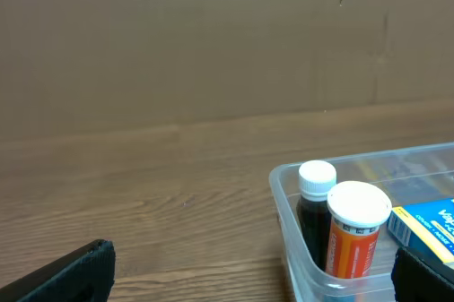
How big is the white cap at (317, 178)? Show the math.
Real size ≈ 3.3 cm
Edges: (317, 160), (317, 201)
Size in the image = 201 - 160 = 41 px
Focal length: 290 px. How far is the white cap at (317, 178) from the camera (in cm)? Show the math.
Depth = focal length · real size / size in the image = 290 · 3.3 / 41 = 23.3 cm
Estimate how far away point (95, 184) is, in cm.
42.9
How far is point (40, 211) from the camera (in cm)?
37.9
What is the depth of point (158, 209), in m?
0.38
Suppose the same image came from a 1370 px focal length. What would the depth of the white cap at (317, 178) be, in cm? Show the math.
Depth = focal length · real size / size in the image = 1370 · 3.3 / 41 = 110.3 cm
